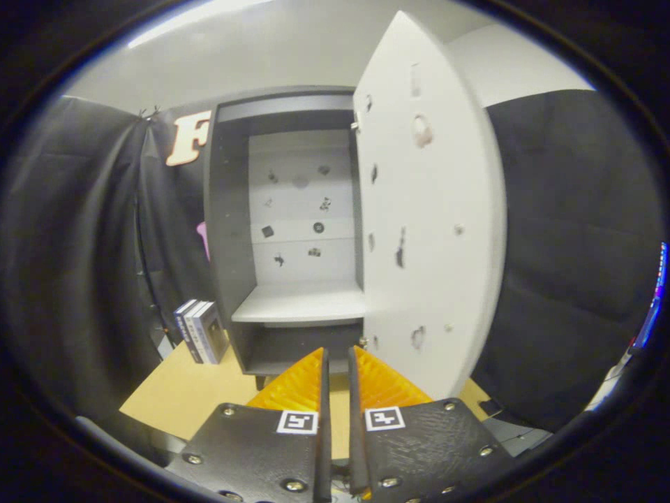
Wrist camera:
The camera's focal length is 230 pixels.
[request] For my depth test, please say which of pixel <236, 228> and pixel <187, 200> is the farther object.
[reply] Pixel <187, 200> sits farther back.
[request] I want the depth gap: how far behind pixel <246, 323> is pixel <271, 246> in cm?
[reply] My estimate is 15.2 cm.
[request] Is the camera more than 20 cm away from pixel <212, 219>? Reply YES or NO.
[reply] YES
